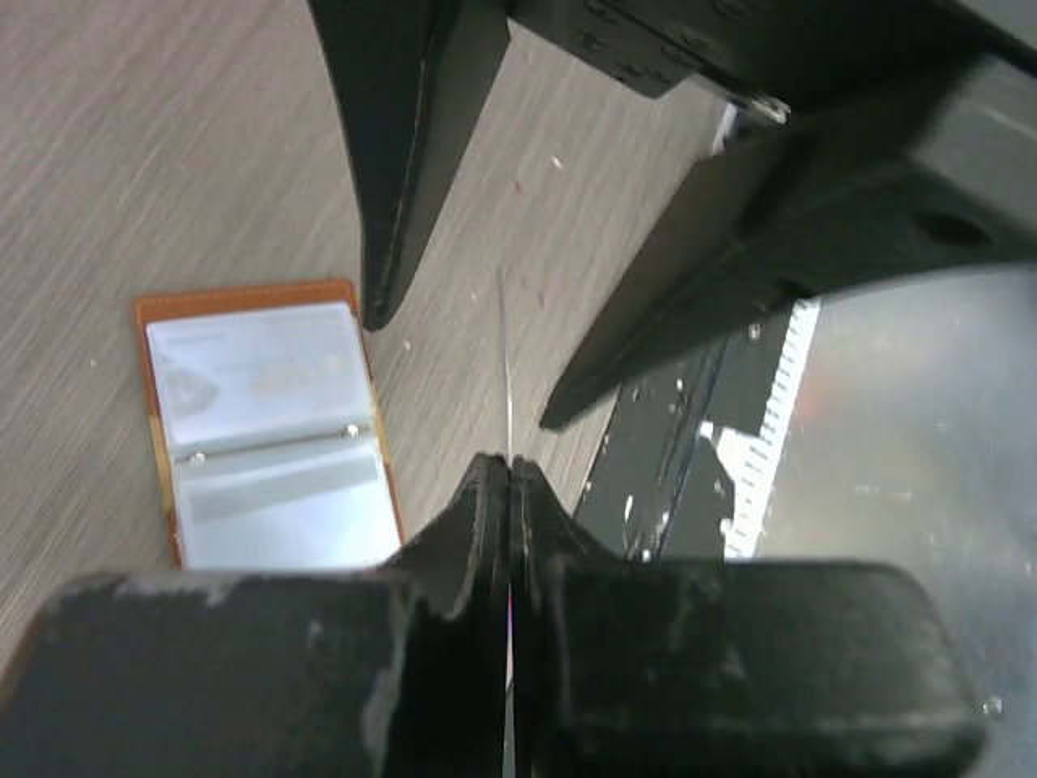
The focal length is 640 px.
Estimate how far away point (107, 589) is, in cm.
3.4
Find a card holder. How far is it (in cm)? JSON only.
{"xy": [276, 470], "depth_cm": 30.0}
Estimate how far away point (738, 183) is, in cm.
10.4
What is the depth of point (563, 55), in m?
0.422
